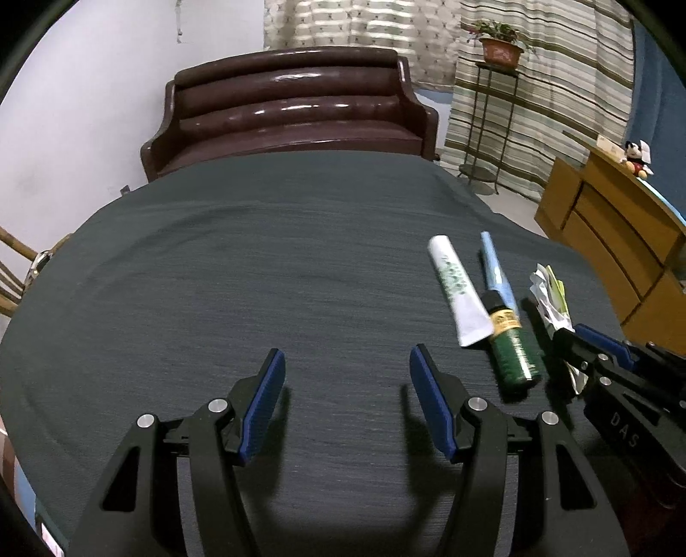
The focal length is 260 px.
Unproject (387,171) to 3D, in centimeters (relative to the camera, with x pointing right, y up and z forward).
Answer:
(6.4, 19.0, 39.2)

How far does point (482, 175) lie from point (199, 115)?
212.8 centimetres

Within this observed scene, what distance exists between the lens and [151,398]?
0.392 feet

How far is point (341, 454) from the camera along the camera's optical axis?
111 millimetres

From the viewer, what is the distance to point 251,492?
0.09 meters

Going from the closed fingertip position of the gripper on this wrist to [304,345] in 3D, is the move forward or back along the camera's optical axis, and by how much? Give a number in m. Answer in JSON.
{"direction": "forward", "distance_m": 0.024}

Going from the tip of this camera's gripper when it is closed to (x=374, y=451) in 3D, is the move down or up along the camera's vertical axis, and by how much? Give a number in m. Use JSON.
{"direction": "down", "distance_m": 0.045}

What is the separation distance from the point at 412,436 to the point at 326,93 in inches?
83.63

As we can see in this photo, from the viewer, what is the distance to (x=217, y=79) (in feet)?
4.27

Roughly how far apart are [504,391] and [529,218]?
6.006 feet

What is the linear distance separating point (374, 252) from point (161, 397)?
193 mm

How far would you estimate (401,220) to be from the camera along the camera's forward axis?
0.26m

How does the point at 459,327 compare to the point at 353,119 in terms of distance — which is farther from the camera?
the point at 353,119

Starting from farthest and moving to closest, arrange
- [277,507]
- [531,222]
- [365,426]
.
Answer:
[531,222] → [365,426] → [277,507]

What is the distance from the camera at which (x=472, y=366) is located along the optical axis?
14.6 cm

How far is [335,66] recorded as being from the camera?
145.9cm

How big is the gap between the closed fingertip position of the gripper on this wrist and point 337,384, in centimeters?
2.0

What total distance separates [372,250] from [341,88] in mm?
1991

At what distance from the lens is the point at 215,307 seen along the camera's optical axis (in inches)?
6.76

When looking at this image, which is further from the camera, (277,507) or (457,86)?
(457,86)

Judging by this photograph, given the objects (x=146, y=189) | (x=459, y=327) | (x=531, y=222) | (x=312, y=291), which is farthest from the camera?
(x=531, y=222)

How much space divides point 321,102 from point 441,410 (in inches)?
80.58

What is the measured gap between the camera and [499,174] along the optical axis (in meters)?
1.66

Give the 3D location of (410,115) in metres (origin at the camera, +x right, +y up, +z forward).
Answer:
(0.432, 1.193, 1.487)

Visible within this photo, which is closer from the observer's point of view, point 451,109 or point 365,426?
point 365,426

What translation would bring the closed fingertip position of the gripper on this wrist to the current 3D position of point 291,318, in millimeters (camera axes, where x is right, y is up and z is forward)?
(-36, 16, 38)

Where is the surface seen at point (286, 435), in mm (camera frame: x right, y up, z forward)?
(-31, -74, 116)
